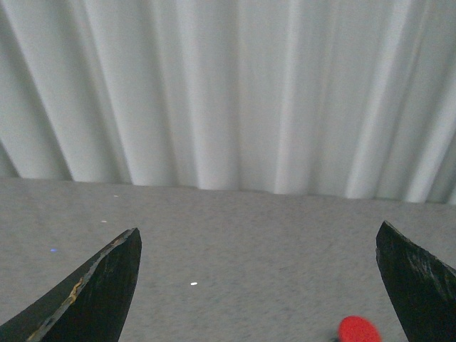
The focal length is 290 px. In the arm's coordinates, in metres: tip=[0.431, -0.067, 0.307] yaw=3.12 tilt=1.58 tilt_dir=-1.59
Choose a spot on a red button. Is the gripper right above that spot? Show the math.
Red button: at (355, 328)
Spot straight below the gripper: below the image
Offset right in the image: about 0.110 m
Offset up in the image: about 0.085 m
Image right, in the arm's axes = (cos(yaw), sin(yaw)) = (cos(3.12), sin(3.12)) = (-1.000, 0.022)
Image up, in the arm's axes = (-sin(yaw), cos(yaw)) = (-0.022, -1.000)
Move = offset right * image right + offset up * image up = 0.110 * (-1.000, 0.022) + 0.085 * (-0.022, -1.000) = (-0.112, -0.083) m
Goal = tip + move = (0.431, -0.067) + (-0.112, -0.083) = (0.319, -0.150) m
Distance to move = sqrt((-0.112)^2 + (-0.083)^2) = 0.139 m
Lined up (within 0.02 m)? 0.139 >= 0.02, so no
